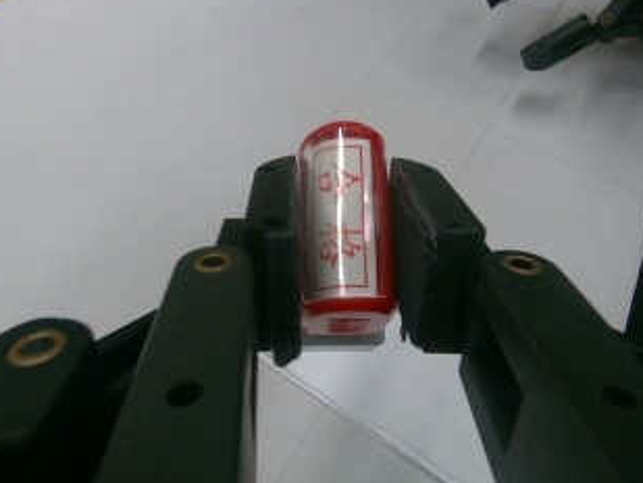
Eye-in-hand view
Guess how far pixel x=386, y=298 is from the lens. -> about 0.102 m
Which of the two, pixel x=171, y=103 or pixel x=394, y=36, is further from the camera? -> pixel x=394, y=36
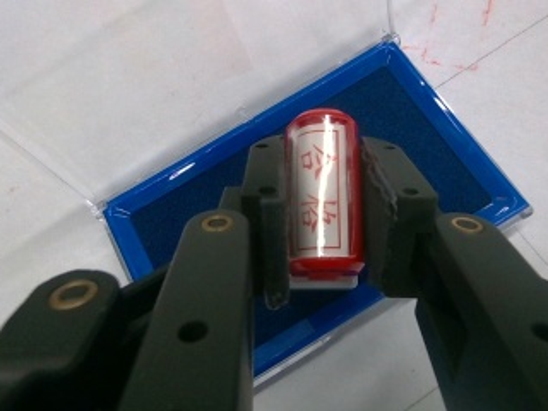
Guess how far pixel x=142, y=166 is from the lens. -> about 0.166 m
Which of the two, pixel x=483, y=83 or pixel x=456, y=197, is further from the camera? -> pixel x=483, y=83
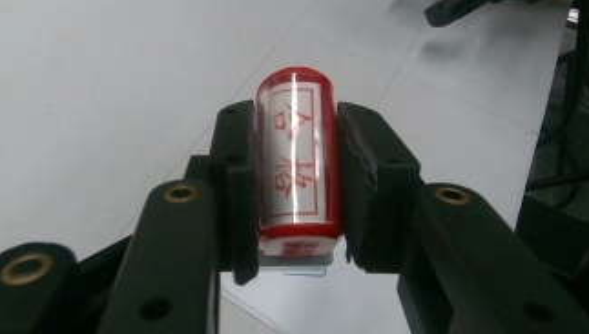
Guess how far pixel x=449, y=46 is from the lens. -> about 0.334 m
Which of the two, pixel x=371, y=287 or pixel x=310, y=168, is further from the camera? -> pixel x=371, y=287
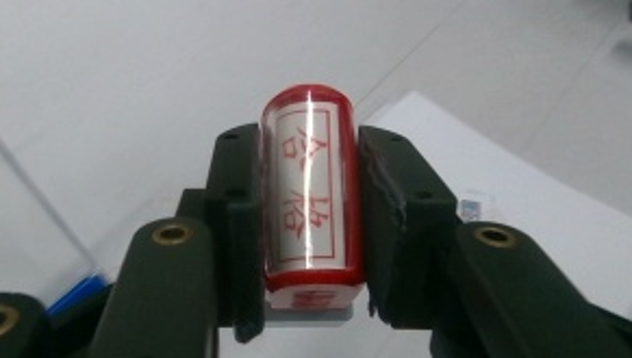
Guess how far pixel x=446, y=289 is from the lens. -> about 0.083 m
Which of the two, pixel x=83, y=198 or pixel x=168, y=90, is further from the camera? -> pixel x=168, y=90
